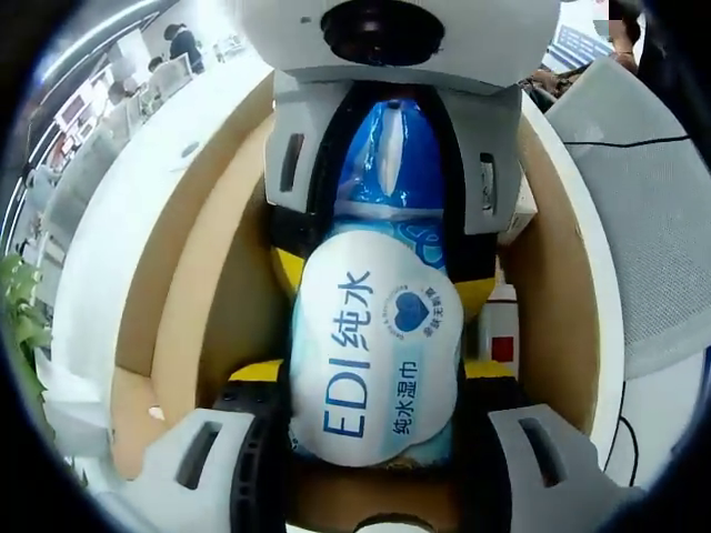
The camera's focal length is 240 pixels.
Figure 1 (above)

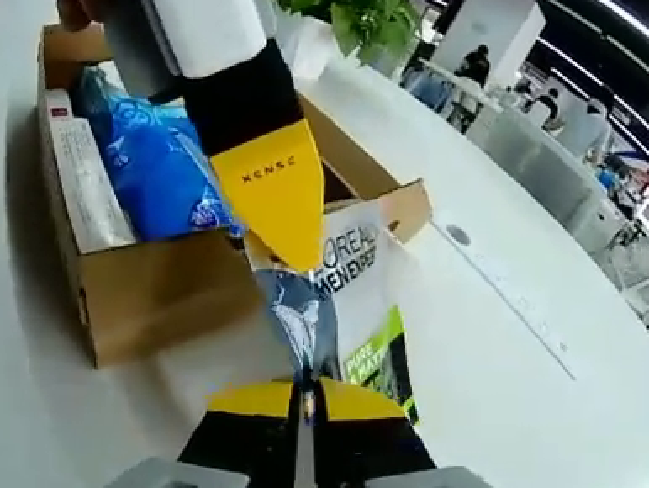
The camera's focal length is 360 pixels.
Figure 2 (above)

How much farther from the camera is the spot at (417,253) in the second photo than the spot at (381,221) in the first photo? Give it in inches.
9.5 in
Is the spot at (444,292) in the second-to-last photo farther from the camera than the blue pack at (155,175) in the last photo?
nope
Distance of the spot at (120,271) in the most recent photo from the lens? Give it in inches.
4.3 in
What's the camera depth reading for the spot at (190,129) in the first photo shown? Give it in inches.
12.6 in
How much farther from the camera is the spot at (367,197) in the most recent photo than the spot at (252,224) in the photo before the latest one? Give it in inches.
10.6 in
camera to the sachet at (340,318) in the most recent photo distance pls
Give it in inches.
5.2 in
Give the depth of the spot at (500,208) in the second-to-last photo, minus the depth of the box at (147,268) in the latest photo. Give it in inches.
-1.5 in
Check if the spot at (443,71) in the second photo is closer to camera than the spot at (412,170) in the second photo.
nope
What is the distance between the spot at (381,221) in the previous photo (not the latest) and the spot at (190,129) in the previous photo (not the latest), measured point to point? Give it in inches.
18.5 in
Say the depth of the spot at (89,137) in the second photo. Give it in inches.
6.7 in
